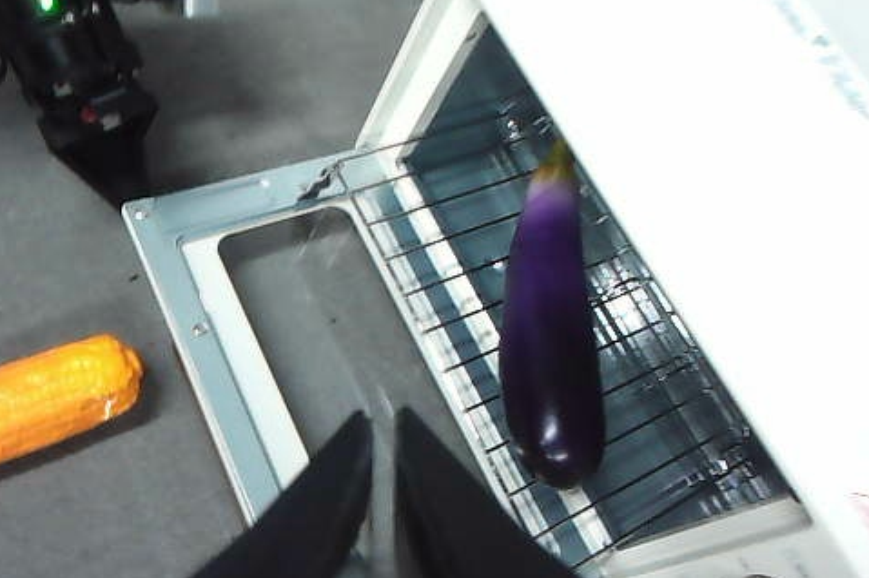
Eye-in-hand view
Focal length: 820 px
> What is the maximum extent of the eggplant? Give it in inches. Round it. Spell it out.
Seven inches.
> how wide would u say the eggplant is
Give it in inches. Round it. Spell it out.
Two inches.
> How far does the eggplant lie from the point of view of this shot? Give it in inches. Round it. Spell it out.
Sixteen inches.
